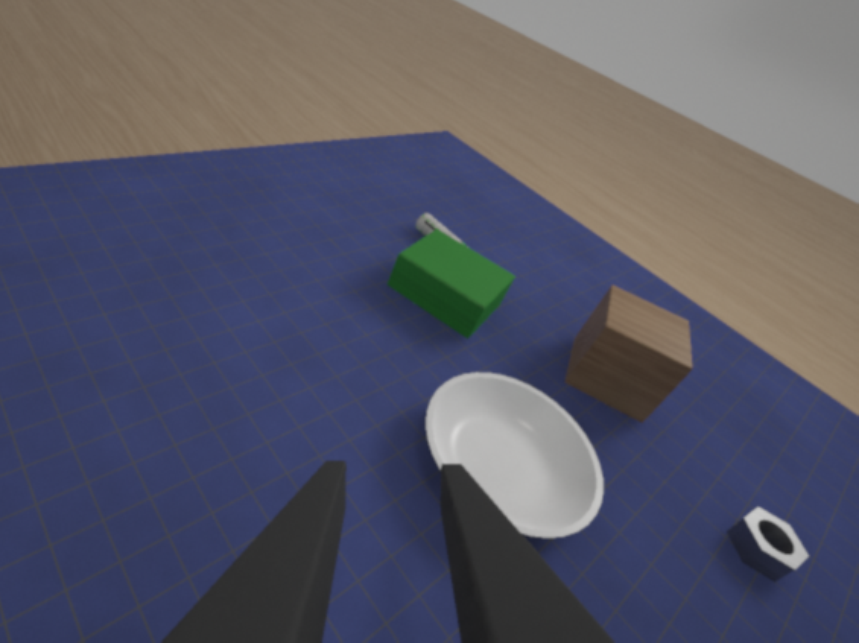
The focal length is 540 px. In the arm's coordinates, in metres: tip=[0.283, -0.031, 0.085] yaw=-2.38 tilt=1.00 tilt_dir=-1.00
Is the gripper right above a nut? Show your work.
Nut: at (760, 552)
Spot straight below the gripper: (348, 568)
Offset right in the picture ≈ 0.190 m
Offset up in the picture ≈ 0.031 m
Picture right, in the arm's axes = (cos(yaw), sin(yaw)) = (cos(-2.38), sin(-2.38)) = (-0.724, -0.690)
Picture up, in the arm's axes = (-sin(yaw), cos(yaw)) = (0.690, -0.724)
Move = offset right · picture right + offset up · picture up = 0.190 · (-0.724, -0.690) + 0.031 · (0.690, -0.724) = (-0.116, -0.154) m
Target = tip + move = (0.283, -0.031) + (-0.116, -0.154) = (0.167, -0.185) m
Distance to move = √((-0.116)² + (-0.154)²) = 0.193 m
Lined up (within 0.02 m)? 0.193 ≥ 0.02, so no
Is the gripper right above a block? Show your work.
Block: at (450, 281)
Spot straight below the gripper: (348, 568)
Offset right in the picture ≈ 0.045 m
Offset up in the picture ≈ 0.160 m
Picture right, in the arm's axes = (cos(yaw), sin(yaw)) = (cos(-2.38), sin(-2.38)) = (-0.724, -0.690)
Picture up, in the arm's axes = (-sin(yaw), cos(yaw)) = (0.690, -0.724)
Move = offset right · picture right + offset up · picture up = 0.045 · (-0.724, -0.690) + 0.160 · (0.690, -0.724) = (0.078, -0.147) m
Target = tip + move = (0.283, -0.031) + (0.078, -0.147) = (0.361, -0.178) m
Distance to move = √(0.078² + (-0.147)²) = 0.166 m
Lined up (within 0.02 m)? 0.166 ≥ 0.02, so no
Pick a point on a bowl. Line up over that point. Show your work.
Bowl: at (517, 452)
Spot straight below the gripper: (348, 568)
Offset right in the picture ≈ 0.080 m
Offset up in the picture ≈ 0.066 m
Picture right, in the arm's axes = (cos(yaw), sin(yaw)) = (cos(-2.38), sin(-2.38)) = (-0.724, -0.690)
Picture up, in the arm's axes = (-sin(yaw), cos(yaw)) = (0.690, -0.724)
Move = offset right · picture right + offset up · picture up = 0.080 · (-0.724, -0.690) + 0.066 · (0.690, -0.724) = (-0.012, -0.103) m
Target = tip + move = (0.283, -0.031) + (-0.012, -0.103) = (0.271, -0.134) m
Distance to move = √((-0.012)² + (-0.103)²) = 0.104 m
Lined up already (within 0.02 m)? 0.104 ≥ 0.02, so no
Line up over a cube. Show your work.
Cube: at (630, 354)
Spot straight below the gripper: (348, 568)
Offset right in the picture ≈ 0.140 m
Offset up in the picture ≈ 0.118 m
Picture right, in the arm's axes = (cos(yaw), sin(yaw)) = (cos(-2.38), sin(-2.38)) = (-0.724, -0.690)
Picture up, in the arm's axes = (-sin(yaw), cos(yaw)) = (0.690, -0.724)
Move = offset right · picture right + offset up · picture up = 0.140 · (-0.724, -0.690) + 0.118 · (0.690, -0.724) = (-0.020, -0.182) m
Target = tip + move = (0.283, -0.031) + (-0.020, -0.182) = (0.263, -0.213) m
Distance to move = √((-0.020)² + (-0.182)²) = 0.183 m
Lined up already (within 0.02 m)? 0.183 ≥ 0.02, so no
